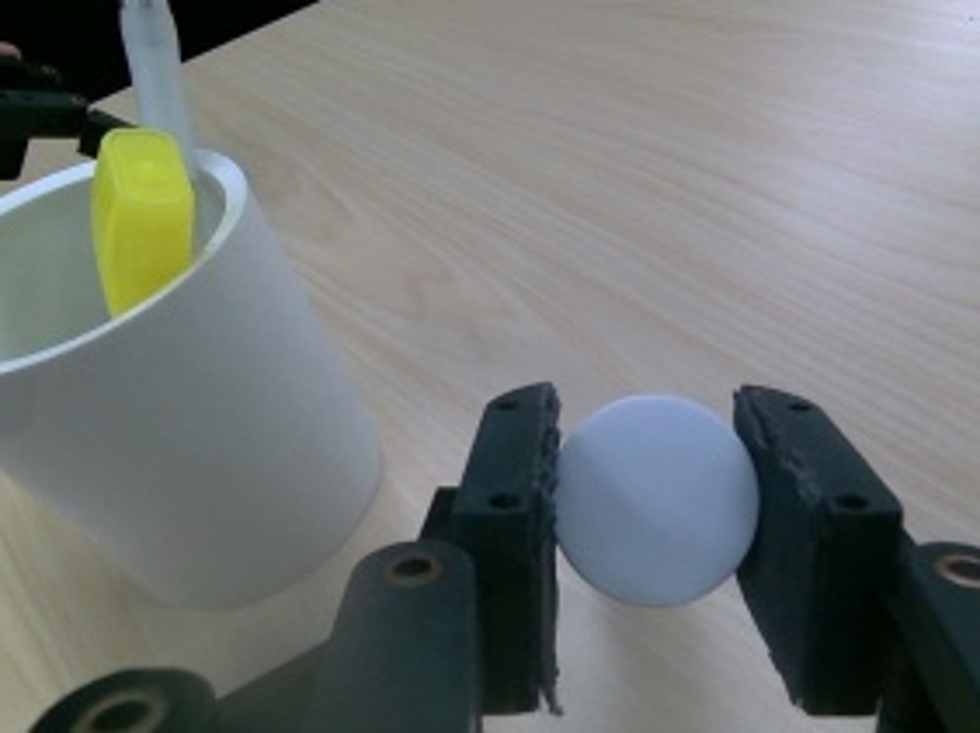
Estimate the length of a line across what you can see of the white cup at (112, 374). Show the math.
Real size ≈ 12.0 cm
Opposite edges: (13, 194), (237, 602)
Size in the image = sqrt((237 - 13)^2 + (602 - 194)^2) = 465 px
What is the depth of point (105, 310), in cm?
21.2
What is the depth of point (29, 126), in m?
0.359
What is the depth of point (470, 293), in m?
0.290
